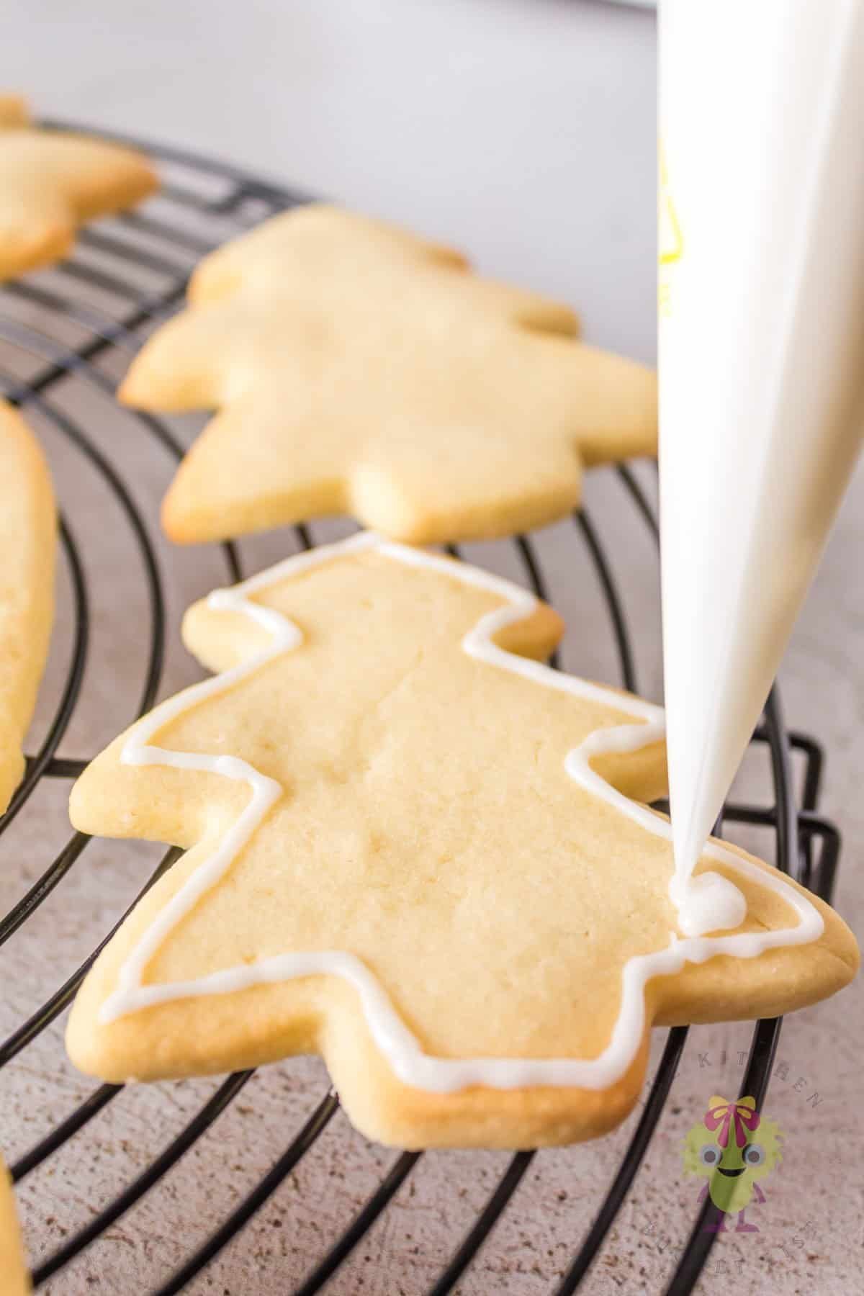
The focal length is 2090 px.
<question>Find the distance between the white icing border and the camera. (Unit: cm) Spell it out.</question>
<answer>Twenty-three centimetres.</answer>
<question>Find the distance between the surface at 383,1099 and the camera. (Unit: cm) Spell it out.</question>
<answer>Twenty-two centimetres.</answer>
<question>Find the distance between the surface at 618,379 and the camera. (Unit: cm) Spell it out.</question>
<answer>Thirty-four centimetres.</answer>
<question>Find the distance between the surface at 859,648 and the camera. (Unit: cm) Spell it out.</question>
<answer>Thirty-four centimetres.</answer>
<question>Find the distance between the surface at 669,965 and the camera. (Unit: cm) Spell it out.</question>
<answer>Twenty-three centimetres.</answer>
<question>Measure how far the surface at 669,965 and the surface at 618,379 are from each other. (Unit: cm) Spell it out.</question>
<answer>Thirteen centimetres.</answer>
<question>I need the actual distance from the surface at 859,648 to the white icing border at 353,967, not the on-screen one. (Unit: cm) Spell it out.</question>
<answer>Fourteen centimetres.</answer>
